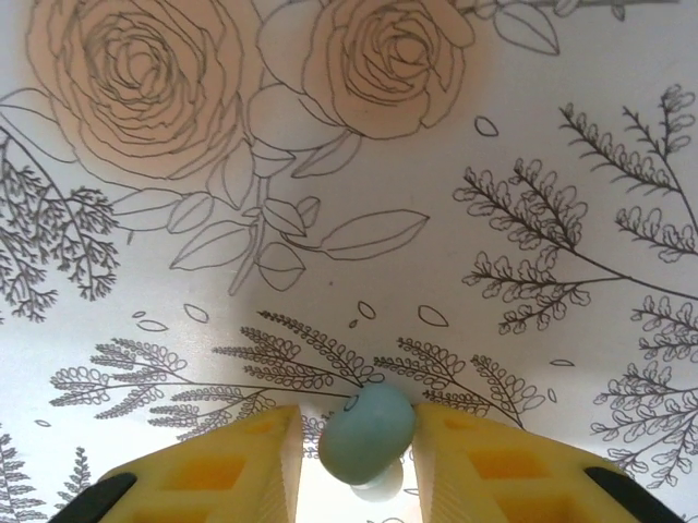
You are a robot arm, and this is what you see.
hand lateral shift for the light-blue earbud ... 0.2cm right
